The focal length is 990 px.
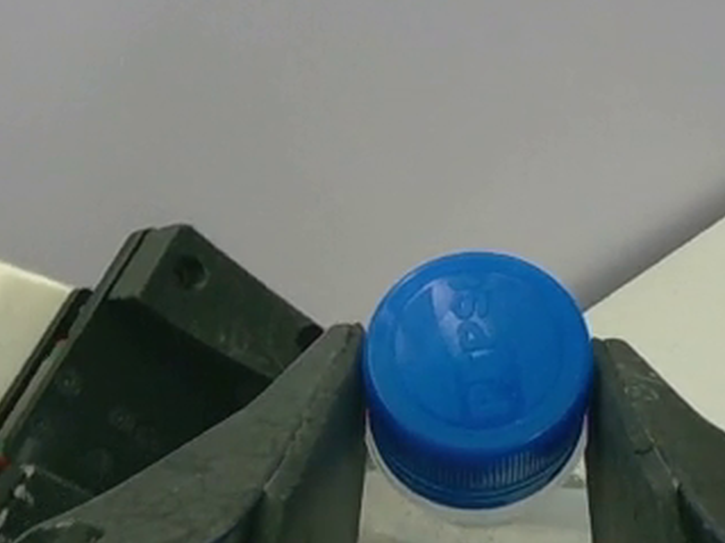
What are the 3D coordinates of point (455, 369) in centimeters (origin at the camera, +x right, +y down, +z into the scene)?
(1.2, 1.2, 12.7)

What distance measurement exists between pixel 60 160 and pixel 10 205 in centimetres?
4.3

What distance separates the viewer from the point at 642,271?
3.225 feet

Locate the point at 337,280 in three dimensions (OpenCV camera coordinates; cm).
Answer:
(-1.7, 0.7, 81.3)

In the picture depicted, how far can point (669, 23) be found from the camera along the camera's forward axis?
85.2 cm

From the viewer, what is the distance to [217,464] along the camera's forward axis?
3.76 inches

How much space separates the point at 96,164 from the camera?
68.0cm

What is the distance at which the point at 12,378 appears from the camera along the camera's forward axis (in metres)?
0.22

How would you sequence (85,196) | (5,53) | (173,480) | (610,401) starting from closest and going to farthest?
1. (173,480)
2. (610,401)
3. (5,53)
4. (85,196)

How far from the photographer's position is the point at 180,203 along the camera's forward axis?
0.72 m

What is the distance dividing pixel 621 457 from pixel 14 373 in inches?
6.23

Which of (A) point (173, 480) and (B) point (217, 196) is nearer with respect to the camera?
(A) point (173, 480)

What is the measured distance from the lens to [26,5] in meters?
0.61

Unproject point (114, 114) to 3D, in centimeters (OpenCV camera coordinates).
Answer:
(-16.0, -10.4, 67.0)

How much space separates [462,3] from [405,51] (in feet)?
0.19

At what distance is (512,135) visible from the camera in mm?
827

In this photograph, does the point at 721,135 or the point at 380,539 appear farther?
the point at 721,135

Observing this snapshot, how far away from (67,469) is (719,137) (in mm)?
864

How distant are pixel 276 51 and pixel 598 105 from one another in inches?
12.36

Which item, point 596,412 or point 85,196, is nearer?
point 596,412

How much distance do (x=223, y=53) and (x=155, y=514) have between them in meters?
0.63

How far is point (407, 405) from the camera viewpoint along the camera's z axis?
0.13m

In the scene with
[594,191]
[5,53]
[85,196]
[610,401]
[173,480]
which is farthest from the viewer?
[594,191]
